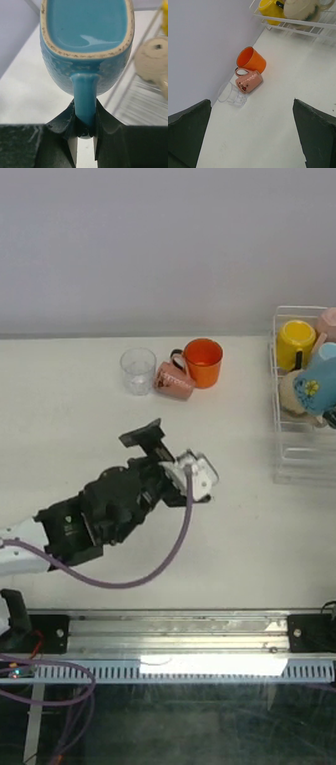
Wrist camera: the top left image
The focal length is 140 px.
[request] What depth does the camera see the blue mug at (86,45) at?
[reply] 70 mm
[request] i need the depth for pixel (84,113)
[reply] 100 mm
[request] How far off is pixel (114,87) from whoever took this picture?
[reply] 418 mm
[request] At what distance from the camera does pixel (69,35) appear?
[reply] 71 mm
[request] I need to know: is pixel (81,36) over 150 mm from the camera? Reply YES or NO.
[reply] NO
